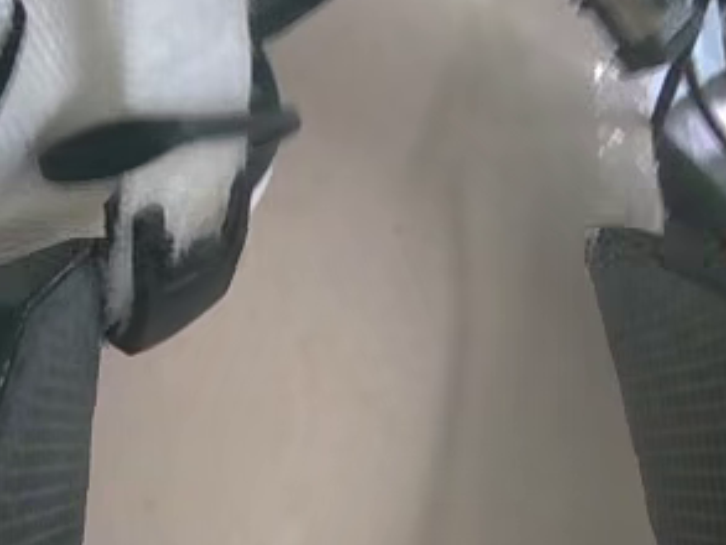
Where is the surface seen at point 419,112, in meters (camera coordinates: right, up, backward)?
(0.014, 0.042, -0.256)

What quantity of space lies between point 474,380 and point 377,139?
0.063 meters

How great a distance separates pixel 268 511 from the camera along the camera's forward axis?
157 millimetres

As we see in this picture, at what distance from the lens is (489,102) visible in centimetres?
28.7

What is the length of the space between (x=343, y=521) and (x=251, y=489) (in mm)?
19

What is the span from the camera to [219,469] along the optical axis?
154mm

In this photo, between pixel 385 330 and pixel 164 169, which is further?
pixel 385 330

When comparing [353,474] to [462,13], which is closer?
[353,474]

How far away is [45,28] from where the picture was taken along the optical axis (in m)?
0.085

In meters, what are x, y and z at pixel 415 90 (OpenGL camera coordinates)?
(0.013, 0.049, -0.260)

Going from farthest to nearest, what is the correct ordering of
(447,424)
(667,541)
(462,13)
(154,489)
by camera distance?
(462,13)
(447,424)
(154,489)
(667,541)

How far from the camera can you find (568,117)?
1.052 ft

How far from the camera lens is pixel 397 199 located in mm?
229

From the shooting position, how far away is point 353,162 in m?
0.224

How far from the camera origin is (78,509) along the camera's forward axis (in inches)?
3.61

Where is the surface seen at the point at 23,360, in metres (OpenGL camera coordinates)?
(-0.026, -0.007, -0.074)

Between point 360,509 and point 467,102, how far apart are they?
14.1 centimetres

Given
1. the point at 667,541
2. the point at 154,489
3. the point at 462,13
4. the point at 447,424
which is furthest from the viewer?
the point at 462,13

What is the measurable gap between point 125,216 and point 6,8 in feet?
0.092

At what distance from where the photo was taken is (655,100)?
374 millimetres

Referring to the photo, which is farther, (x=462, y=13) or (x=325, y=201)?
(x=462, y=13)

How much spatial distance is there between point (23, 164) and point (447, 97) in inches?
7.63
